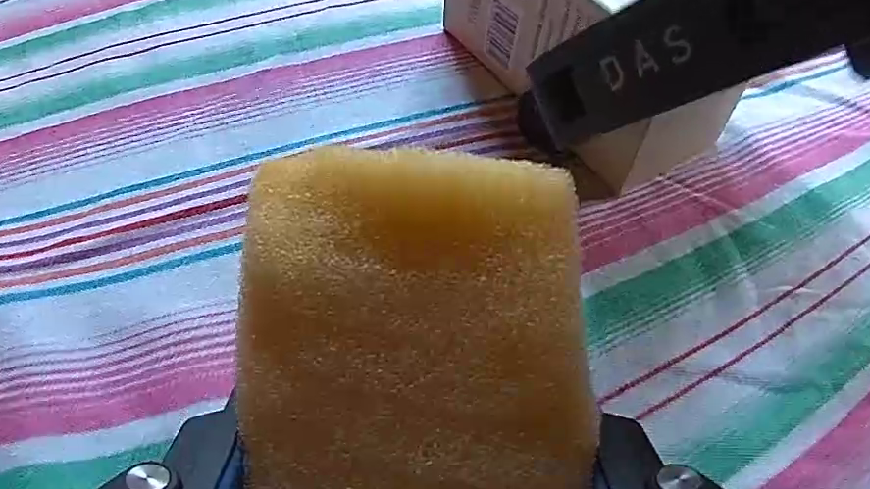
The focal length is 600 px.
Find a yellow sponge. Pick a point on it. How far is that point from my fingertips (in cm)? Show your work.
Where the fingertips would meet: at (409, 360), depth ≈ 13.1 cm
Yellow sponge: at (415, 392), depth ≈ 8.4 cm
Forward = object depth - fingertip depth = 8.4 - 13.1 = -4.7 cm
Right of the fingertips ≈ 0.1 cm
Down from the fingertips ≈ -0.8 cm
Distance = √(forward² + right² + down²) = √((-4.7)² + 0.1² + (-0.8)²) = 4.8 cm
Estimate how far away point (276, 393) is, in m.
0.085
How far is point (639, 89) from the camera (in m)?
0.097
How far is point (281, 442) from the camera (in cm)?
8.3
